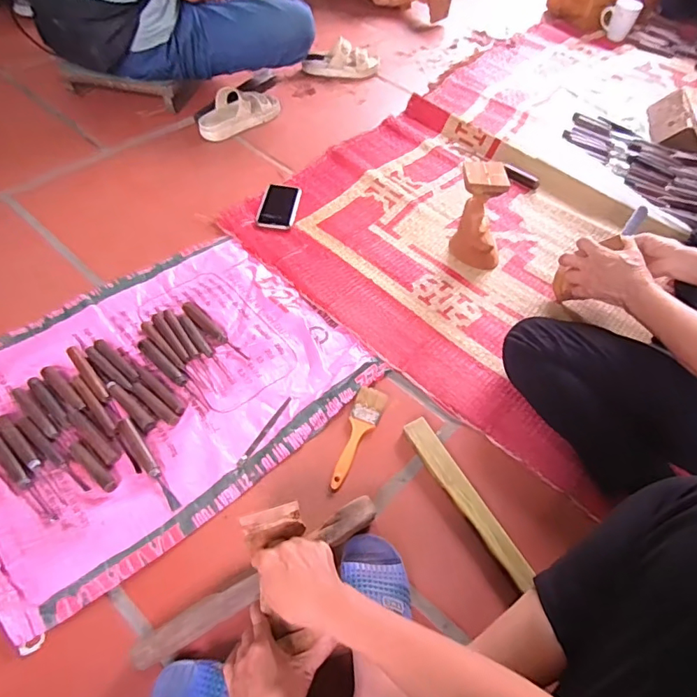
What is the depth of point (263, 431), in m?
0.779
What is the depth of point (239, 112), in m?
1.227
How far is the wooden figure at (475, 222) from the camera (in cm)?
98.4
